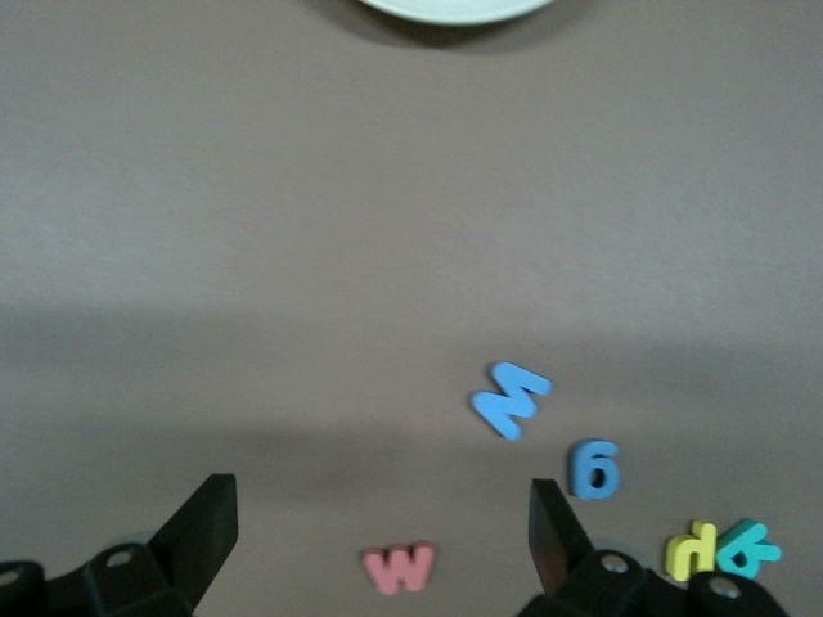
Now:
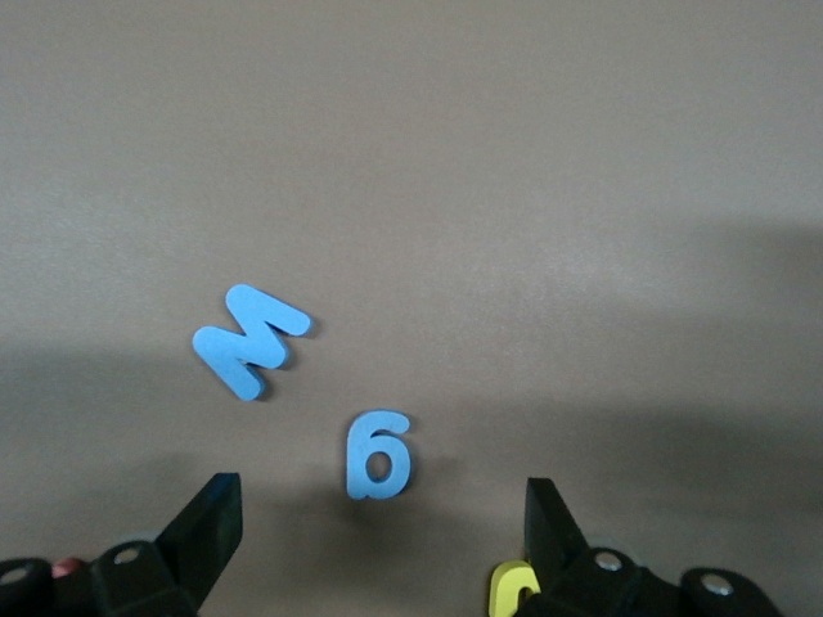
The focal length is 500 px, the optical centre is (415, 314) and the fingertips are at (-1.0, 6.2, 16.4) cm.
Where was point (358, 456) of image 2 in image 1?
[583, 471]
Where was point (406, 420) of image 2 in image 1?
[616, 447]
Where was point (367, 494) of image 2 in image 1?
[592, 496]
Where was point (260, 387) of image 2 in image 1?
[519, 430]
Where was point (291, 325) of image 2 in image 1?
[538, 388]
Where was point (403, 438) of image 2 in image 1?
[614, 459]
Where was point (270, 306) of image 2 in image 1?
[523, 376]
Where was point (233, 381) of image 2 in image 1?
[501, 427]
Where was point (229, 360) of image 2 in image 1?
[499, 414]
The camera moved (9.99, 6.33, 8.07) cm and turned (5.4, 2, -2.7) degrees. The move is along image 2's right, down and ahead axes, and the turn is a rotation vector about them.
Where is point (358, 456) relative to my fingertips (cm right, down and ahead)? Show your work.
Same point in image 1: (583, 471)
Lens distortion: small
Without the rotation = (583, 471) rotated by (-5.4, -2, 2.7) degrees = (561, 530)
Parallax in x = 561 - 358 = 203 px
Pixels from centre = 561 - 415 = 146 px
Depth = (focal length * move right - pixels from centre * move ahead) / parallax = (500 * 9.99 - 146 * 8.07) / 203 = (4995 - 1178.22) / 203 = 3816.78 / 203 = 18.8 cm
Right of the camera = (x - centre x) * depth / focal length = (358 - 415) * 18.8 / 500 = -2.1 cm
Down from the camera = (y - centre y) * depth / focal length = (456 - 314) * 18.8 / 500 = 5.3 cm
Offset = (right, down, depth) - fingertips = (-2.1, 5.3, 18.8) - (-1.0, 6.2, 16.4) = (-1.1, -0.9, 2.4) cm
If I closed now, would that point be between the fingertips? no
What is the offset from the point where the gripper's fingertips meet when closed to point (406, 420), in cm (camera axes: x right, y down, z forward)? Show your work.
Same point in image 1: (616, 447)
Lens distortion: small
Without the rotation = (616, 447) rotated by (-5.4, -2, 2.7) degrees = (594, 506)
Parallax in x = 594 - 406 = 188 px
Pixels from centre = 594 - 415 = 179 px
Depth = (focal length * move right - pixels from centre * move ahead) / parallax = (500 * 9.99 - 179 * 8.07) / 188 = (4995 - 1444.53) / 188 = 3550.47 / 188 = 18.9 cm
Right of the camera = (x - centre x) * depth / focal length = (406 - 415) * 18.9 / 500 = -0.3 cm
Down from the camera = (y - centre y) * depth / focal length = (420 - 314) * 18.9 / 500 = 4.0 cm
Offset = (right, down, depth) - fingertips = (-0.3, 4.0, 18.9) - (-1.0, 6.2, 16.4) = (0.7, -2.2, 2.5) cm
If I closed now, would that point be between the fingertips? no
